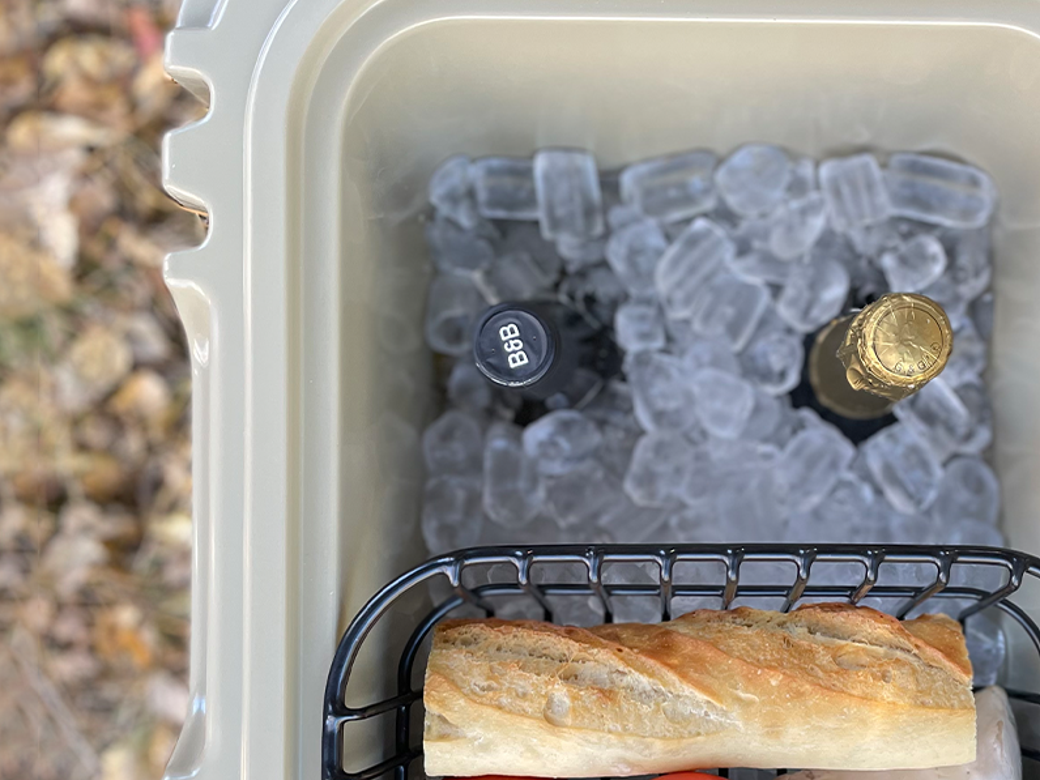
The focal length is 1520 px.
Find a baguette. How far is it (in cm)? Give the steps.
Location: (698, 697)
Endpoints: (427, 700), (968, 687)
Span in the image = √((968 − 427)² + (700 − 687)²) = 541 px
Physical span ≈ 19.2 cm
Depth = focal length × physical span / span in the image = 1520 × 19.2 / 541 = 53.9 cm
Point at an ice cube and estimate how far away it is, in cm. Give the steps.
Location: (940, 190)
Endpoints: (887, 175), (993, 205)
Span in the image = √((993 − 887)² + (205 − 175)²) = 110 px
Physical span ≈ 4.7 cm
Depth = focal length × physical span / span in the image = 1520 × 4.7 / 110 = 64.9 cm
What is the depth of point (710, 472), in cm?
67.1
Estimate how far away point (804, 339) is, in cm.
68.2
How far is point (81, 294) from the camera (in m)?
0.792
